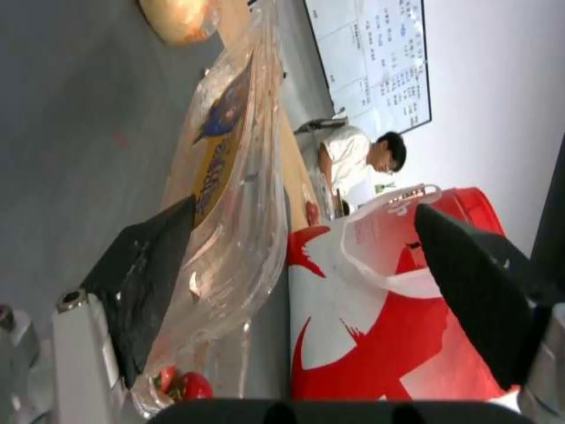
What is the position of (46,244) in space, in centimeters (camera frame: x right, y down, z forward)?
(-11.4, 1.1, 13.8)

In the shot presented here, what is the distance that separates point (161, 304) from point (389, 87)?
322.3cm

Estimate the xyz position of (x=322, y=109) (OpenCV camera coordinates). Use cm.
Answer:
(46.7, -89.3, 326.4)

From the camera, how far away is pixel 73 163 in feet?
0.523

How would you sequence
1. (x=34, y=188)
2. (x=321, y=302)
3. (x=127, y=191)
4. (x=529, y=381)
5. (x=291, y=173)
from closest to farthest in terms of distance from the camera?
(x=529, y=381)
(x=34, y=188)
(x=127, y=191)
(x=321, y=302)
(x=291, y=173)

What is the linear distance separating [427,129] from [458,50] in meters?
0.627

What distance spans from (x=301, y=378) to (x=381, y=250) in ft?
0.520

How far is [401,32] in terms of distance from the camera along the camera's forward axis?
2648 millimetres

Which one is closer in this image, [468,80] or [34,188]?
[34,188]

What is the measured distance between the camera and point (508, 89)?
2744mm

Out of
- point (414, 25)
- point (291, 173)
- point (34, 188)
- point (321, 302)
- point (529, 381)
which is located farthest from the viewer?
point (414, 25)

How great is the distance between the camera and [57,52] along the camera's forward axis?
0.538 feet

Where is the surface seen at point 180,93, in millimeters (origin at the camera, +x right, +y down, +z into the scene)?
(-99, -88, 280)

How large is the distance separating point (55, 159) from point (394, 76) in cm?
316.7

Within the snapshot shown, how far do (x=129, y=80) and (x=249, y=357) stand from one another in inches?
8.54

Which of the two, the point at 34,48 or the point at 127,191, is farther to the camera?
the point at 127,191

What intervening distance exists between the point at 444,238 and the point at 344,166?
2.166m

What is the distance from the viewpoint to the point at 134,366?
8.1 centimetres

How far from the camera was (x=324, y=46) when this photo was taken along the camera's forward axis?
2.775m

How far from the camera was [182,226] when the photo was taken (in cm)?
11.4

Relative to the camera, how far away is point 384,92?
2.976 m

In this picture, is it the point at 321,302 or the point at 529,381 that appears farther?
the point at 321,302

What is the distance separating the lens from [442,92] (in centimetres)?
281.2
